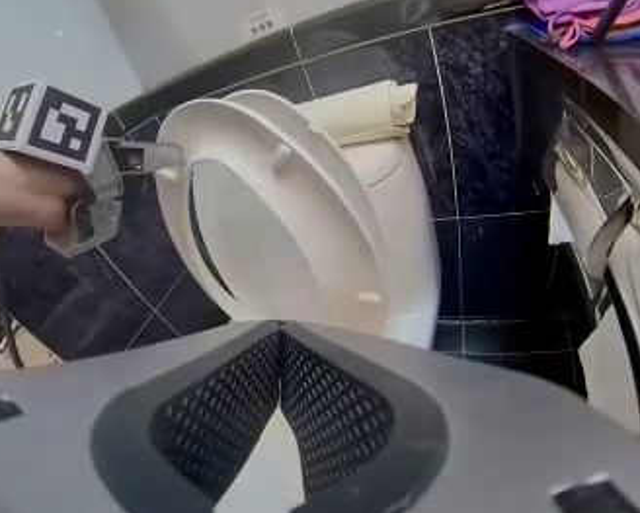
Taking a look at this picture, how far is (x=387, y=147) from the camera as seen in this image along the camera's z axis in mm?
440

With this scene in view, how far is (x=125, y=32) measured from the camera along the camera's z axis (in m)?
0.472

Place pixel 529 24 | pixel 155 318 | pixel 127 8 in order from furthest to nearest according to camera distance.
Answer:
pixel 155 318, pixel 127 8, pixel 529 24

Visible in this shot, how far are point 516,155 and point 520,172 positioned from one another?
1.64 inches

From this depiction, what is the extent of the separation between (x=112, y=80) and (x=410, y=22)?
68.0 cm

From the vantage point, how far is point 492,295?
0.800 metres

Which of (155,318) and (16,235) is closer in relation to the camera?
(16,235)

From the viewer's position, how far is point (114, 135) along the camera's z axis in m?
0.553

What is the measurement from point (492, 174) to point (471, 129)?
4.29 inches

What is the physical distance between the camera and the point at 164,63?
52.2cm

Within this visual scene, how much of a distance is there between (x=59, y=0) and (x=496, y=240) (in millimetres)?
1158

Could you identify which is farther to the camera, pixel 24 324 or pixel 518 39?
pixel 24 324

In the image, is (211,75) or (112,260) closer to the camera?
(211,75)

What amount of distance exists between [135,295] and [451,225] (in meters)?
0.771

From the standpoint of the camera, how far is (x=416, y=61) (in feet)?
1.344

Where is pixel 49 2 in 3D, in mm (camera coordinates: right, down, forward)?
(-590, -512, 321)

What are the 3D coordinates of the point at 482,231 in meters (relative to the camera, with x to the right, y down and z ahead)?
(0.370, -0.043, 0.644)

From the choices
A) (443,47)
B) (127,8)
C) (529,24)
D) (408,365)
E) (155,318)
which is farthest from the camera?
(155,318)

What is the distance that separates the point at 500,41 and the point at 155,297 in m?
0.923

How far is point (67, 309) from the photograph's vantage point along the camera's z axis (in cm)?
51.4

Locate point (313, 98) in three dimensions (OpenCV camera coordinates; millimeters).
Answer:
(-8, -300, 510)

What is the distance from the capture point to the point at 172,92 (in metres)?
0.577

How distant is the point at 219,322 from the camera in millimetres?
957
